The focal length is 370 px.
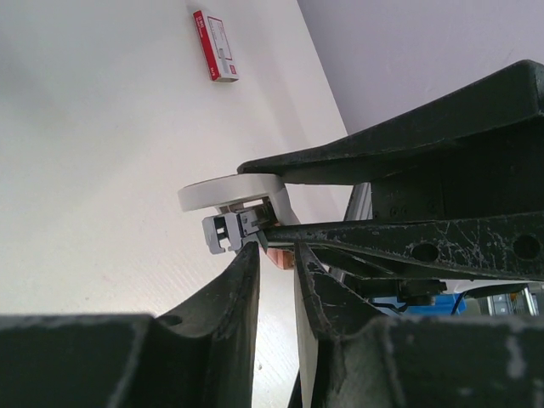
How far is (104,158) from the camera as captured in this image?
256 mm

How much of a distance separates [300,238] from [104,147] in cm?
17.3

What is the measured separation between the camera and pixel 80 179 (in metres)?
0.238

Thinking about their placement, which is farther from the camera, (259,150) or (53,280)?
(259,150)

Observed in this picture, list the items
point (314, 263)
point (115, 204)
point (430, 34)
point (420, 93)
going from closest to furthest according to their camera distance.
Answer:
point (314, 263)
point (115, 204)
point (430, 34)
point (420, 93)

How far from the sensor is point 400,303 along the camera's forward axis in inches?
22.28

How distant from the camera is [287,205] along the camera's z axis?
17.0cm

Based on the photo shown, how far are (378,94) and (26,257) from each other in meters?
0.678

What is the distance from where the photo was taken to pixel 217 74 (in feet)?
1.220

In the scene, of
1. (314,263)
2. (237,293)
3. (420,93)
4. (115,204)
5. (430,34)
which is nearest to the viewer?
(237,293)

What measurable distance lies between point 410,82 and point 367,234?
2.114 feet

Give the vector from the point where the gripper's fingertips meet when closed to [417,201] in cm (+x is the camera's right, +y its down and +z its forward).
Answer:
(6.7, -2.0, 2.2)

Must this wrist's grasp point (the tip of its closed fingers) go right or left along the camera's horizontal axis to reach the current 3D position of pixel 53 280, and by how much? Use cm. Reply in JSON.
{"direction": "left", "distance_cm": 12.8}

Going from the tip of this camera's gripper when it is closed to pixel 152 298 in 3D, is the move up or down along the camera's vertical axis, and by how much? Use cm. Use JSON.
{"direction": "down", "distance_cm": 5.1}

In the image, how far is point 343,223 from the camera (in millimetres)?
152

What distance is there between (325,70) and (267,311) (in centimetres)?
52.5

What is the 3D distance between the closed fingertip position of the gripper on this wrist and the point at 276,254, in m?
0.053

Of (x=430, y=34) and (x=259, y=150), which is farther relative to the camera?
(x=430, y=34)

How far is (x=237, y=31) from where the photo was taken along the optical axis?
0.438 metres

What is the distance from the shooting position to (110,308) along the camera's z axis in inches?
9.44

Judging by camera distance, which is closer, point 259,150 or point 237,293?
point 237,293

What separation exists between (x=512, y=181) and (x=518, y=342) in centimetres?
12.4

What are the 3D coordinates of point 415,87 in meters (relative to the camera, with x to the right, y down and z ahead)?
(0.276, -0.225, 0.699)

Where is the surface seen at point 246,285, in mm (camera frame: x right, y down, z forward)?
(-7, 22, 98)

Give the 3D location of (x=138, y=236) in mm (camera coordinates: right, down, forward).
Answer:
(-97, 24, 270)

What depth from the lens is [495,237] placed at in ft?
0.403

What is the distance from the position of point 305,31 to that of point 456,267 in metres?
0.598
